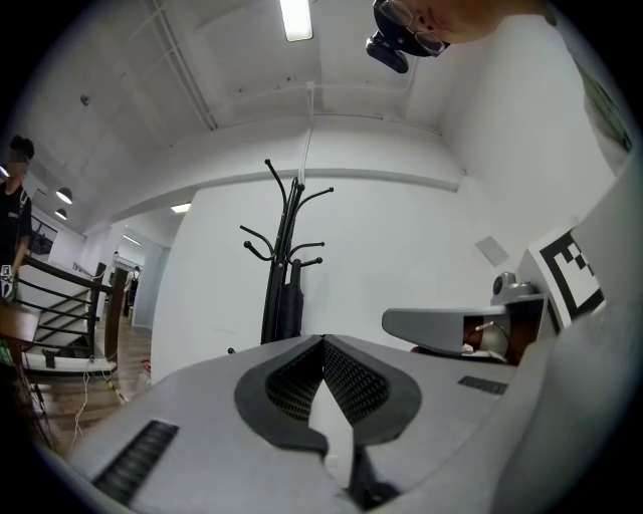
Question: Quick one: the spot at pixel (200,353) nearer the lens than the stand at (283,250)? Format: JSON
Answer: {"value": false}

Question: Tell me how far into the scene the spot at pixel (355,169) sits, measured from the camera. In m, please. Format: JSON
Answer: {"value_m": 1.033}

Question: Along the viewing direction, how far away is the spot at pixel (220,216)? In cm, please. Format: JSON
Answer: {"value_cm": 103.7}

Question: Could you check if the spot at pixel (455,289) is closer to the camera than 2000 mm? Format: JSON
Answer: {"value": true}

